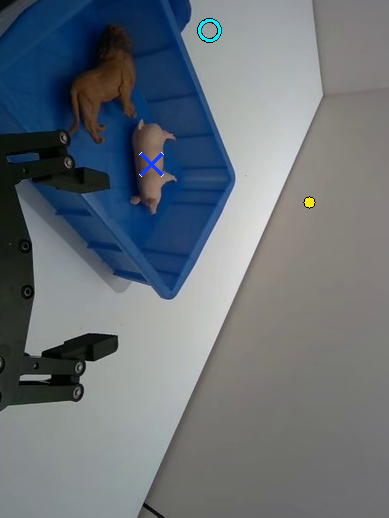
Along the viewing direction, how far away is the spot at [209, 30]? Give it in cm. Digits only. 45.7
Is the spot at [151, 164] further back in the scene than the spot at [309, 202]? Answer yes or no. no
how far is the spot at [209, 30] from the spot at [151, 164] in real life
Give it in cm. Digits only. 24.6
